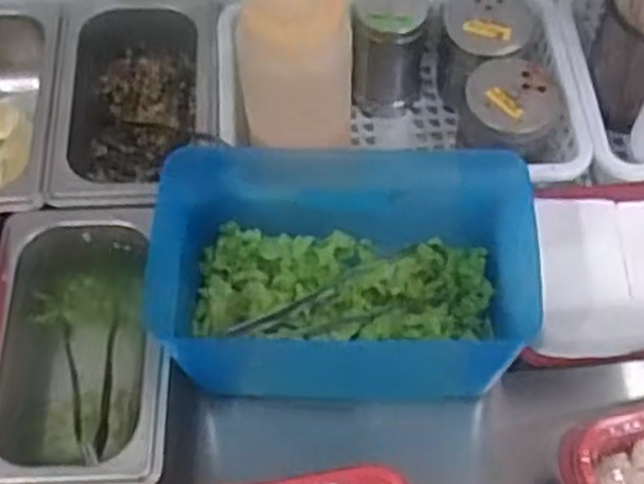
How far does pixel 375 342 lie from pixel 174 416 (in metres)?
0.134

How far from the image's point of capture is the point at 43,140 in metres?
0.578

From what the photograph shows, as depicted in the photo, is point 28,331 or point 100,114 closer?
point 28,331

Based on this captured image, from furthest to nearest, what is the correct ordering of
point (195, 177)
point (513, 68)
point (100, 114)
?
point (100, 114) > point (513, 68) > point (195, 177)

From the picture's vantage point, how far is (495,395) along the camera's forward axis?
582mm

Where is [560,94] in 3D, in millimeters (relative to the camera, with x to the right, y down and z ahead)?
(166, -103, 601)

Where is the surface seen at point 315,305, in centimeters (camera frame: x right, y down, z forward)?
(-0.4, 4.1, 56.8)

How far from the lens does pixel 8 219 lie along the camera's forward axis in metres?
0.556

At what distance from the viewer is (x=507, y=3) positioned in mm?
608

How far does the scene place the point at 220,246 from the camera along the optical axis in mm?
569

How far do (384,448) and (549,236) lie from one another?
0.607 feet

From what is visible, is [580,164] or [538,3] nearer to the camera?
[580,164]

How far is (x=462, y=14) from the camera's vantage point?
0.608m

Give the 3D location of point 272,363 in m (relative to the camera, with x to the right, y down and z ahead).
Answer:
(-0.031, 0.075, 0.539)

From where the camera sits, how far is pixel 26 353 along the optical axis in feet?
1.741

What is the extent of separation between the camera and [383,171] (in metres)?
0.554

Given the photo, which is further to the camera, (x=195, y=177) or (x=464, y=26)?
(x=464, y=26)

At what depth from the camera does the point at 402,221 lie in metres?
0.573

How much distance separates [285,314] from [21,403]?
166 millimetres

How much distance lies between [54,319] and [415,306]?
22.3cm

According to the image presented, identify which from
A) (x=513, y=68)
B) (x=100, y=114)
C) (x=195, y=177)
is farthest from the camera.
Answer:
(x=100, y=114)

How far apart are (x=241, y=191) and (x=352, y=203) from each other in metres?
0.072

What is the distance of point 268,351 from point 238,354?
0.018 m
